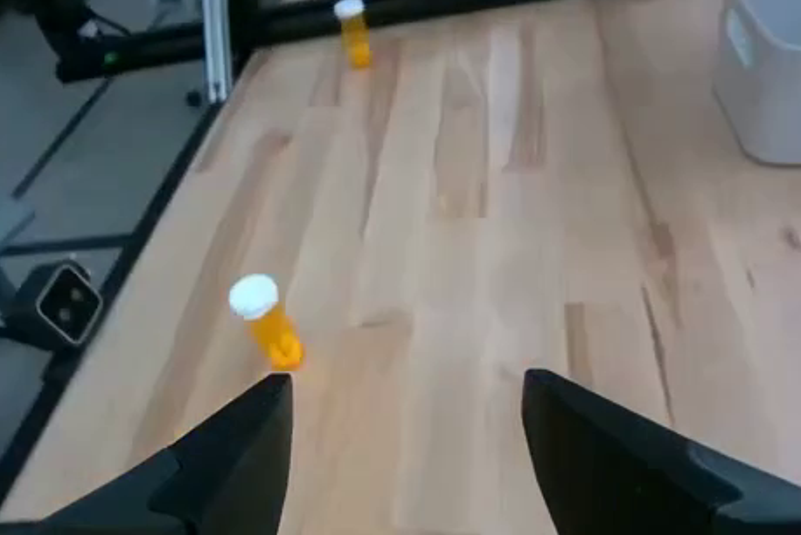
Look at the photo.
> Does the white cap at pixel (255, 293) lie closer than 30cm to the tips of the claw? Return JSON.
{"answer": true}
